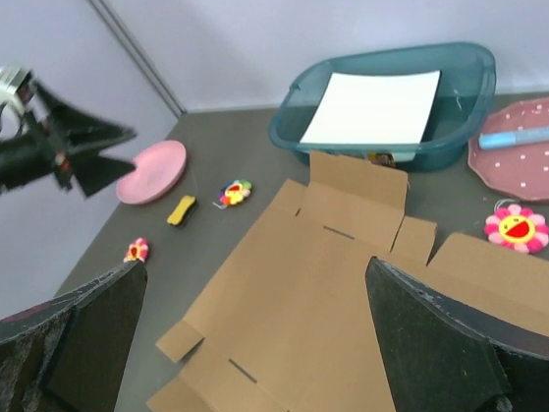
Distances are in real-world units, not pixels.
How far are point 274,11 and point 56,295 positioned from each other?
2.500ft

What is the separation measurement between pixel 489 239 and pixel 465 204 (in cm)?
7.3

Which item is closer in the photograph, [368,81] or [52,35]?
[368,81]

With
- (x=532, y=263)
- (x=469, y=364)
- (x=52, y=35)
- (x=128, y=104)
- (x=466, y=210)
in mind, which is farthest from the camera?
(x=128, y=104)

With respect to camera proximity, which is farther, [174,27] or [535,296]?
[174,27]

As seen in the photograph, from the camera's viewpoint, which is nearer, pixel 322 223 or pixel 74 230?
pixel 322 223

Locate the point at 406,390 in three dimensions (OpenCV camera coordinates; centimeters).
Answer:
(3.8, 5.3, 10.9)

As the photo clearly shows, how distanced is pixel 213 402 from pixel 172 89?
837 mm

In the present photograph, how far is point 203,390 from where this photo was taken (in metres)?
0.546

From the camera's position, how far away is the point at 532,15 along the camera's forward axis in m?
0.586

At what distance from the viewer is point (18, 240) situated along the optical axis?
31.63 inches

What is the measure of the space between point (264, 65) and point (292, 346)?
0.620 meters

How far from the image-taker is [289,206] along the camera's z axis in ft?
2.296

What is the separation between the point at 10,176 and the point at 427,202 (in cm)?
56.0

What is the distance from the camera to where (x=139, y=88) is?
102.5cm

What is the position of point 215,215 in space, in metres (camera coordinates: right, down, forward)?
(-0.118, 0.020, 0.769)

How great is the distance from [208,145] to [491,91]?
60.2 cm

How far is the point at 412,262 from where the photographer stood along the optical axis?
0.539 metres

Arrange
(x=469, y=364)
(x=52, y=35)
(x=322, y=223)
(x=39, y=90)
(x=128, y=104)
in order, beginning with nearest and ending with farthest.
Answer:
(x=469, y=364) → (x=39, y=90) → (x=322, y=223) → (x=52, y=35) → (x=128, y=104)

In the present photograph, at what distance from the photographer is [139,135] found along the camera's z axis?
3.394 feet

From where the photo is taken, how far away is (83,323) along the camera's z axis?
0.095 metres

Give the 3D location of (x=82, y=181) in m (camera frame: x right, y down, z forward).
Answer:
(-0.253, -0.032, 0.500)

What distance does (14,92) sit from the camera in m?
0.438
